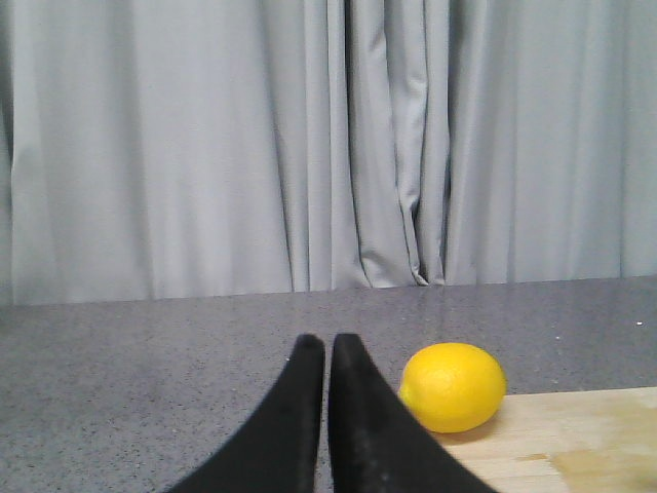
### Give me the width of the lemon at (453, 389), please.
Around 8.0 cm

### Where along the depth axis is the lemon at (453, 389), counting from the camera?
Around 37.3 cm

